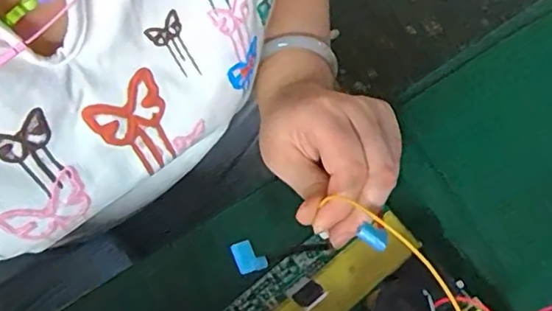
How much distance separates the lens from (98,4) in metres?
0.252

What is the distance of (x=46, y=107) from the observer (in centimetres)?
26.1

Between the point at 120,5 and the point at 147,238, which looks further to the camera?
the point at 147,238

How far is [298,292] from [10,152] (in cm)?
17.0

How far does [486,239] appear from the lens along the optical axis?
1.147ft

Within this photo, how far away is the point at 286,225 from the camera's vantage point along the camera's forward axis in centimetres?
35.6

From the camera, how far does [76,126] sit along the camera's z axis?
27.8 centimetres

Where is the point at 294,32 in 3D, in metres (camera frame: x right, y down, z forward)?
(0.013, -0.086, 0.398)

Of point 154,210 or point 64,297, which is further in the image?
point 154,210

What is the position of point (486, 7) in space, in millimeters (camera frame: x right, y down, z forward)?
(321, -226, 870)

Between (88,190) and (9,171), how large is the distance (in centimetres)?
4.2

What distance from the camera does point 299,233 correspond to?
0.350 metres

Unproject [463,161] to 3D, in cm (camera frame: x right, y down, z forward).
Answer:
(12.0, 0.4, 36.4)

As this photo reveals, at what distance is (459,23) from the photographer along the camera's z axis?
86.1cm

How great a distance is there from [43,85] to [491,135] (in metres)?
0.273

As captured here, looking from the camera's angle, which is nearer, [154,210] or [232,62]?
[232,62]

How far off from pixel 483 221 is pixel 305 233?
0.363 feet

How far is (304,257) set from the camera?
1.123ft

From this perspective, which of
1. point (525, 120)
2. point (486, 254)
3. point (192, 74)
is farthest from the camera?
point (525, 120)

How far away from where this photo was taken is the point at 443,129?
36.8 centimetres

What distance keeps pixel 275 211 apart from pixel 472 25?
0.627 meters

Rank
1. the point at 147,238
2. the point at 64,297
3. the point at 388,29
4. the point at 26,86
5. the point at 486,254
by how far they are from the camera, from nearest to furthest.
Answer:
the point at 26,86, the point at 486,254, the point at 64,297, the point at 147,238, the point at 388,29
